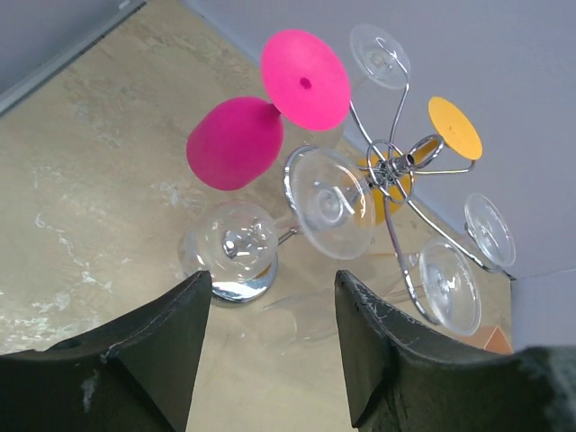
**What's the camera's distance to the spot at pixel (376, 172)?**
27.7 centimetres.

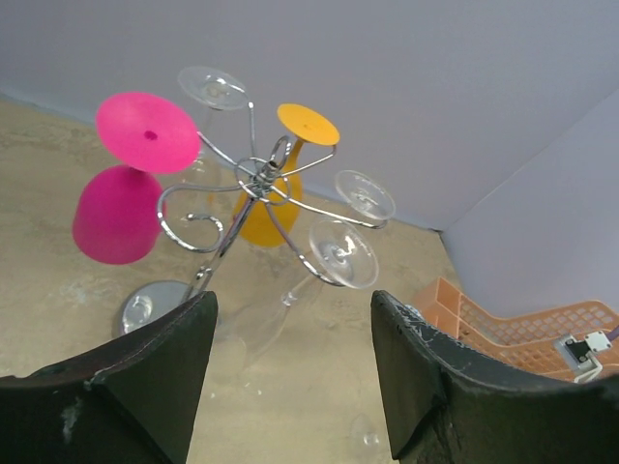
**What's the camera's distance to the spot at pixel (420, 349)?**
8.7 centimetres.

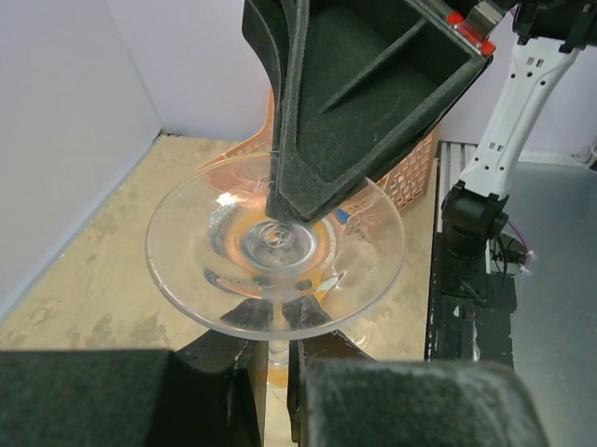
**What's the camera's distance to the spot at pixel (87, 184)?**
79.7 centimetres.

